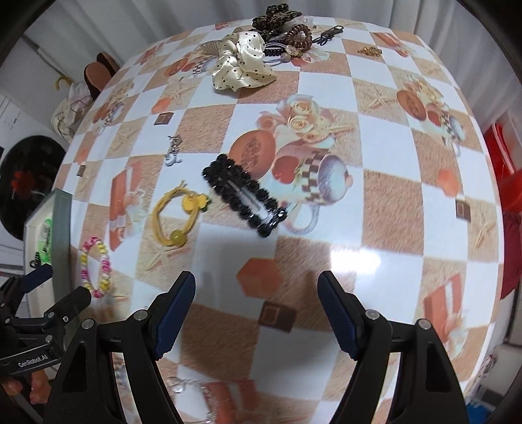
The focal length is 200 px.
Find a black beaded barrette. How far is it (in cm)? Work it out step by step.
Pixel: (229, 180)
Opposite edges: (230, 208), (256, 181)
Span in pixels = √((256 − 230)² + (208 − 181)²) = 37 px
Real span ≈ 3.0 cm
Depth = focal length × real span ÷ span in pixels = 200 × 3.0 ÷ 37 = 16.2 cm
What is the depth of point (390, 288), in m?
0.124
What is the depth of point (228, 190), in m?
0.159
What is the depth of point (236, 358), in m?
0.134
